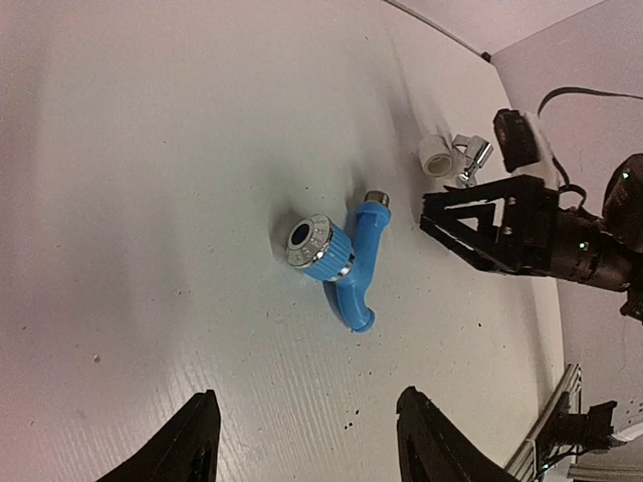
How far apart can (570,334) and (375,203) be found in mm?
656

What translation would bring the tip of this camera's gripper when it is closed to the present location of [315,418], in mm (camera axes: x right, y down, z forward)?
(2, 78, 126)

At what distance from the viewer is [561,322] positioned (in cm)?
59.8

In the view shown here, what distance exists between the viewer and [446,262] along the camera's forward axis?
343 millimetres

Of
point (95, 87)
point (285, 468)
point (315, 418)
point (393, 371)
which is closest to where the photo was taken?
point (95, 87)

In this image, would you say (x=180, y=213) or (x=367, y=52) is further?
(x=367, y=52)

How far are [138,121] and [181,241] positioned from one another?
0.270ft

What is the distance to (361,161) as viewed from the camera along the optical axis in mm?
296

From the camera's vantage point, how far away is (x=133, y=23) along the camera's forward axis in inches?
7.60

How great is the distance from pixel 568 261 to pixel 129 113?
33.4 cm

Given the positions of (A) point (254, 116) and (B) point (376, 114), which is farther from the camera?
(B) point (376, 114)

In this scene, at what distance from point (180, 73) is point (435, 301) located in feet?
0.988

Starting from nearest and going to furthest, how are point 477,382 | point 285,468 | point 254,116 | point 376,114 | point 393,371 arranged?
1. point 285,468
2. point 254,116
3. point 393,371
4. point 376,114
5. point 477,382

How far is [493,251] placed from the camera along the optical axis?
0.693ft

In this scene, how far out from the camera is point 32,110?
5.82 inches

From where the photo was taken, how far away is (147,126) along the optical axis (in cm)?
19.2

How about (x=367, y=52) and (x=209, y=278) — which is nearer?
(x=209, y=278)

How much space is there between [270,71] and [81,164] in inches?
6.49

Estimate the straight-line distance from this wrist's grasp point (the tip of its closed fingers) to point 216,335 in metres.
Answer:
0.116

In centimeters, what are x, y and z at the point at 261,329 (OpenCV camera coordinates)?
(-3.3, 6.1, 21.2)

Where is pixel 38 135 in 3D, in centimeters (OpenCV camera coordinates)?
(-16.0, -5.8, 14.9)

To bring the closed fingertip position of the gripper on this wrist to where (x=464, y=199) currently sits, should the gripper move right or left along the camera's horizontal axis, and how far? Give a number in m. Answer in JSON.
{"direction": "right", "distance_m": 0.106}

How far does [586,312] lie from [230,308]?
28.98 inches

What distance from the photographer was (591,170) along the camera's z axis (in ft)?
1.742

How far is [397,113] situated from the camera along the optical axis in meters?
0.346

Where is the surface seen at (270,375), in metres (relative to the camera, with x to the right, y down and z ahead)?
(-0.027, 0.091, 0.208)

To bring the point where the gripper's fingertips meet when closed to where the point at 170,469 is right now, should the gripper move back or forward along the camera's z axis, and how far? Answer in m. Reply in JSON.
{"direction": "back", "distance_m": 0.036}
